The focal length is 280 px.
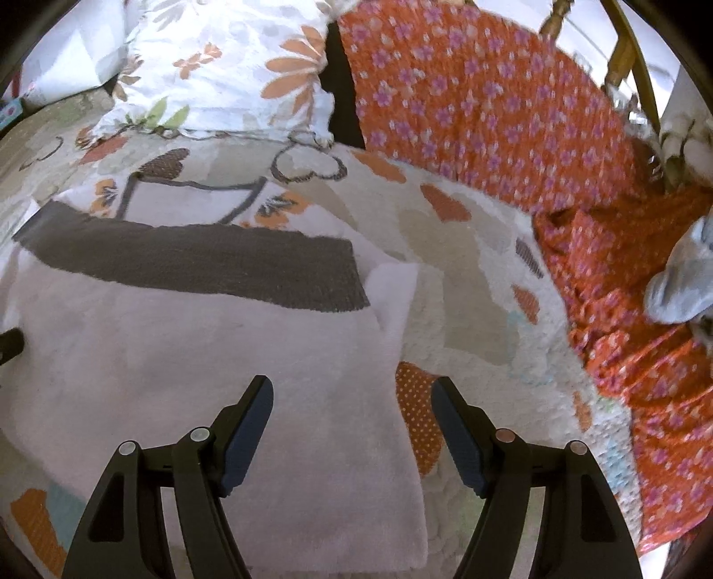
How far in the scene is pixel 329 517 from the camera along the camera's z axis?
4.21 inches

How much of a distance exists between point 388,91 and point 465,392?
0.465 metres

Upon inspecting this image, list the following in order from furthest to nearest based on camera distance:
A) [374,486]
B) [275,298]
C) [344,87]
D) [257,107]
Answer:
[344,87] → [257,107] → [275,298] → [374,486]

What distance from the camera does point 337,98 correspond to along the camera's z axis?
1.198 ft

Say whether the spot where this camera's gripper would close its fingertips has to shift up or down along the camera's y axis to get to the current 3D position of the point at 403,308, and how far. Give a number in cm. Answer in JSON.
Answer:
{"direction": "up", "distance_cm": 3.5}

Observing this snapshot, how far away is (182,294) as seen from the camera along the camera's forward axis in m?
0.155

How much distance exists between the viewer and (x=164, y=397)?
0.122m

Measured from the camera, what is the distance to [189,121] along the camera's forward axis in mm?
285

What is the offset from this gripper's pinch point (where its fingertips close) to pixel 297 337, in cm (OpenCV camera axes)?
(-3.5, -1.8, 3.5)

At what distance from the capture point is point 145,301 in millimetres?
142

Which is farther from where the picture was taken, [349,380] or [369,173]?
[369,173]

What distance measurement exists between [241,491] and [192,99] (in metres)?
0.463

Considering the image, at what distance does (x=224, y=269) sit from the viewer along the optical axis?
0.575 ft

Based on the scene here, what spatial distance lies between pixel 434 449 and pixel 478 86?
0.524 metres

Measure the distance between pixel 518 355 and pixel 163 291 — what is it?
0.332m

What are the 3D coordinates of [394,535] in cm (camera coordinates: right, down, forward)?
(2.2, 11.9, 10.5)

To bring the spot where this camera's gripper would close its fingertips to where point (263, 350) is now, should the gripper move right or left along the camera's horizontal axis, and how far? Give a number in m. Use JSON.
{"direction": "left", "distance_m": 0.053}

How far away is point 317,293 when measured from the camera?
18.6 cm

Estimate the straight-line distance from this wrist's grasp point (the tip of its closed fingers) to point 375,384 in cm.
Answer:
3.3

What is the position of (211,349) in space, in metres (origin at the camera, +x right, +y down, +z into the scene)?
(-0.082, 0.025, 0.144)

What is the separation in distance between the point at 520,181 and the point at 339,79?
1.323 feet

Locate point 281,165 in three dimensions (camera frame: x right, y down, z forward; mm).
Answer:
(-89, -177, 305)

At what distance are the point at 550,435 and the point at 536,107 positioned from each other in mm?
524

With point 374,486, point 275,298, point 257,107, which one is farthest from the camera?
point 257,107

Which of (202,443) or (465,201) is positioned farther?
(465,201)

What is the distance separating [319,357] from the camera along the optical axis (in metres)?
0.161
